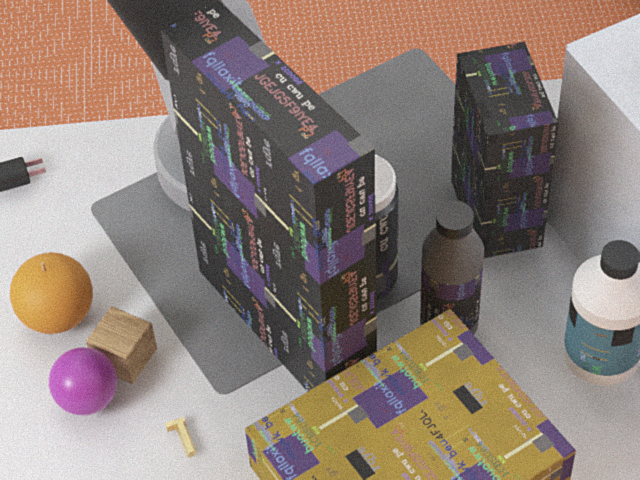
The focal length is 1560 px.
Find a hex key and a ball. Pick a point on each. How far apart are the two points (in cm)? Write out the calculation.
Hex key: pixel (183, 435), depth ≈ 130.2 cm
Ball: pixel (82, 381), depth ≈ 128.6 cm
Difference in the image plane ≈ 9.4 cm
Depth difference = 130.2 - 128.6 = 1.6 cm
Distance = √(difference in the image plane² + depth difference²) = √(9.4² + 1.6²) = 9.5 cm
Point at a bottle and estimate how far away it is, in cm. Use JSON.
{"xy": [605, 316], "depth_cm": 125.1}
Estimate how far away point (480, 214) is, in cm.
136.3
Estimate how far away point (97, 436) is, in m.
1.31
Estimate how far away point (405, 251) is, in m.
1.42
